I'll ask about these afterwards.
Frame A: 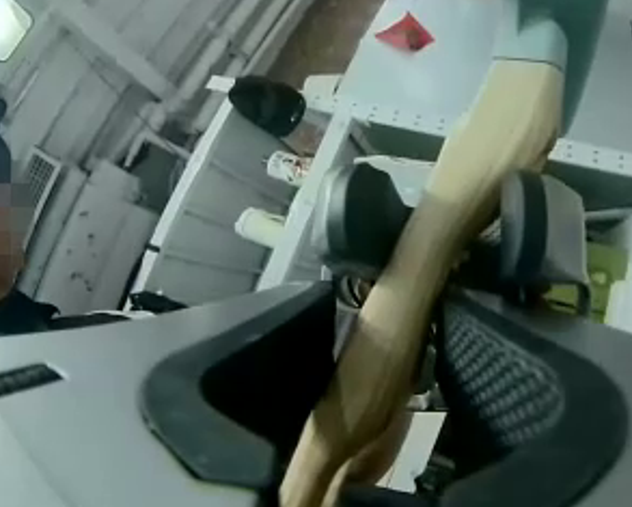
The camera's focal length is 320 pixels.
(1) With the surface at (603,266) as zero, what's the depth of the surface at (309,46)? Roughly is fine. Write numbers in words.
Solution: one hundred six centimetres
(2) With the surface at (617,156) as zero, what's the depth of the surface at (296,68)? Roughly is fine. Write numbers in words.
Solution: one hundred twenty-six centimetres
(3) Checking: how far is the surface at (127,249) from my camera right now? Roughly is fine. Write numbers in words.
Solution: one hundred seventy-two centimetres
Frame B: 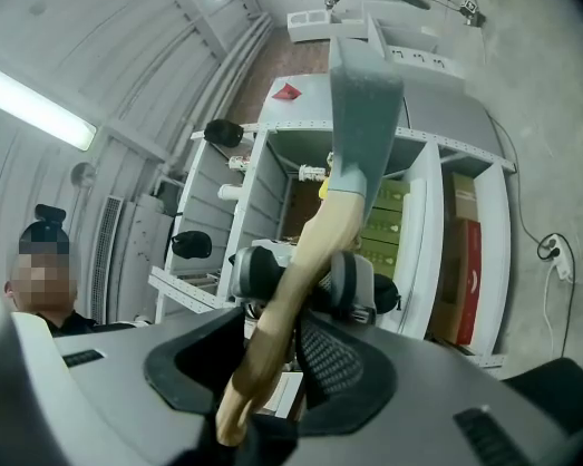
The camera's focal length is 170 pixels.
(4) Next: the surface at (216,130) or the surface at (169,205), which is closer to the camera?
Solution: the surface at (216,130)
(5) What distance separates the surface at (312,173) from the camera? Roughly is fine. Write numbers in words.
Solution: eighty-five centimetres
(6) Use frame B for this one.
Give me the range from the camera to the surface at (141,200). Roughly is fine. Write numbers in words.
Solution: one hundred fourteen centimetres
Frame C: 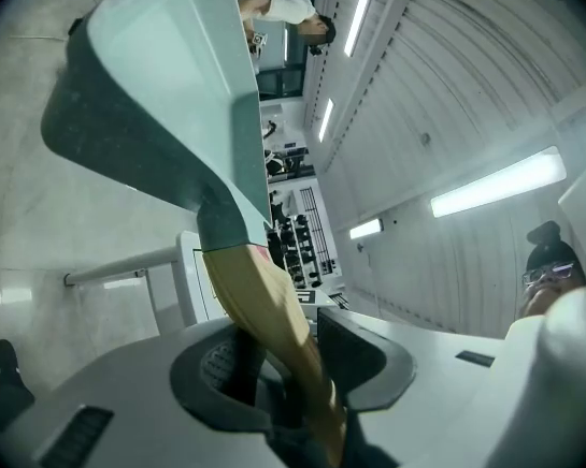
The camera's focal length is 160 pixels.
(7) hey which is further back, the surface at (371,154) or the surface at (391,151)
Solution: the surface at (371,154)
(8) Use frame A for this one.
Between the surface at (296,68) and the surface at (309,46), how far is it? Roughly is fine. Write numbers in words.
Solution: eighteen centimetres
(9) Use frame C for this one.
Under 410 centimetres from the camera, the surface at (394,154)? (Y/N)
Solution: Y
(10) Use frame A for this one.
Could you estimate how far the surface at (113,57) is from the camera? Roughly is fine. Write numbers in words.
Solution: one hundred twenty-nine centimetres
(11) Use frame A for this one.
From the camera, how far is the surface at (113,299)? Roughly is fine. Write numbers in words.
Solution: one hundred seventy-four centimetres
